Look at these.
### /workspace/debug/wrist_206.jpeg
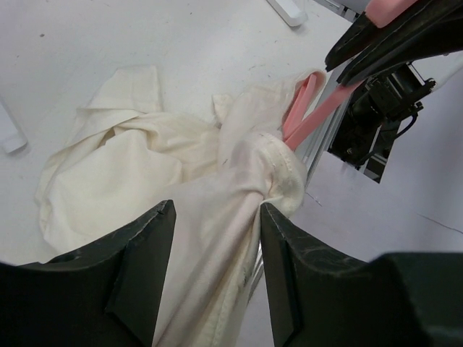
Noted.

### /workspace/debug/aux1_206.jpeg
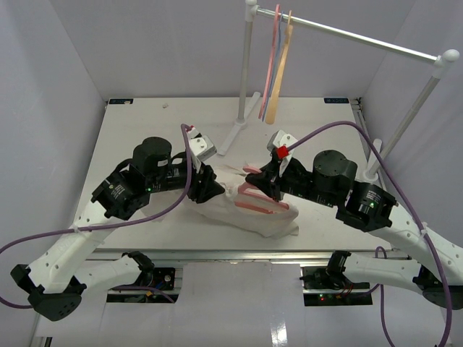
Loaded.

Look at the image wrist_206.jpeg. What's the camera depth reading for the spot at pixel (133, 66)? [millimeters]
487 millimetres
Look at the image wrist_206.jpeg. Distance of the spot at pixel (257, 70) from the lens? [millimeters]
541 millimetres
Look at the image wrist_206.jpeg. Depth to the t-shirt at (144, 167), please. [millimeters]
453 millimetres
